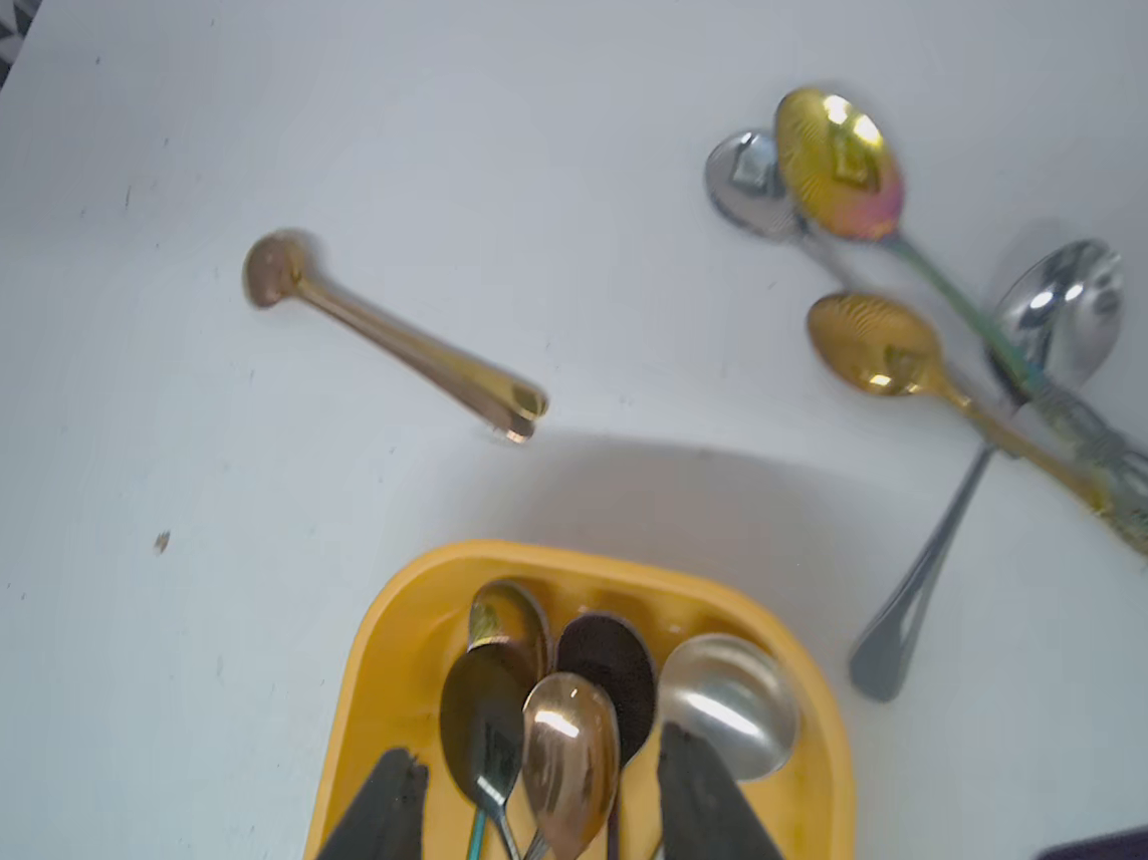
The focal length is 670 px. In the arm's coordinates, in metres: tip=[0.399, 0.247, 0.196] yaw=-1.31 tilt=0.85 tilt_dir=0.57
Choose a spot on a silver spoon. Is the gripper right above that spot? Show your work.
Silver spoon: at (726, 694)
Where the gripper would land: (644, 685)
Error right in the image: about 0.028 m
Error up in the image: about -0.001 m
Image right, in the arm's axes = (cos(yaw), sin(yaw)) = (cos(-1.31), sin(-1.31)) = (0.258, -0.966)
Image up, in the arm's axes = (-sin(yaw), cos(yaw)) = (0.966, 0.258)
Move = error right * image right + error up * image up = 0.028 * (0.258, -0.966) + (-0.001) * (0.966, 0.258) = (0.006, -0.027) m
Goal = tip + move = (0.399, 0.247) + (0.006, -0.027) = (0.405, 0.220) m
Length of the move = sqrt(0.006^2 + (-0.027)^2) = 0.028 m
Lined up (within 0.02 m)? 0.028 >= 0.02, so no
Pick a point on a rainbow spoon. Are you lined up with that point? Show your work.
Rainbow spoon: at (834, 156)
Where the gripper would land: (644, 685)
Error right in the image: about 0.090 m
Error up in the image: about 0.192 m
Image right, in the arm's axes = (cos(yaw), sin(yaw)) = (cos(-1.31), sin(-1.31)) = (0.258, -0.966)
Image up, in the arm's axes = (-sin(yaw), cos(yaw)) = (0.966, 0.258)
Move = error right * image right + error up * image up = 0.090 * (0.258, -0.966) + 0.192 * (0.966, 0.258) = (0.209, -0.037) m
Goal = tip + move = (0.399, 0.247) + (0.209, -0.037) = (0.608, 0.210) m
Length of the move = sqrt(0.209^2 + (-0.037)^2) = 0.212 m
Lined up (within 0.02 m)? 0.212 >= 0.02, so no
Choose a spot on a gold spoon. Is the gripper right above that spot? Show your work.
Gold spoon: at (278, 272)
Where the gripper would land: (644, 685)
Error right in the image: about -0.184 m
Error up in the image: about 0.187 m
Image right, in the arm's axes = (cos(yaw), sin(yaw)) = (cos(-1.31), sin(-1.31)) = (0.258, -0.966)
Image up, in the arm's axes = (-sin(yaw), cos(yaw)) = (0.966, 0.258)
Move = error right * image right + error up * image up = -0.184 * (0.258, -0.966) + 0.187 * (0.966, 0.258) = (0.133, 0.226) m
Goal = tip + move = (0.399, 0.247) + (0.133, 0.226) = (0.532, 0.473) m
Length of the move = sqrt(0.133^2 + 0.226^2) = 0.262 m
Lined up (within 0.02 m)? 0.262 >= 0.02, so no
